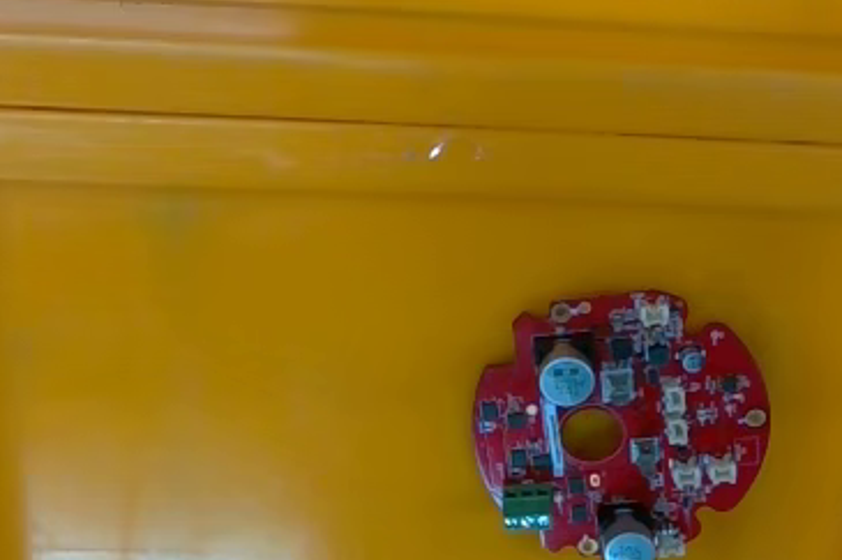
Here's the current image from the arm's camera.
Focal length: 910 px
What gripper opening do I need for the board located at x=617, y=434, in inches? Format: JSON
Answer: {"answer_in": 3.5}
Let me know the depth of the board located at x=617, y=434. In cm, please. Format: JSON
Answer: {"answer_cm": 28.7}
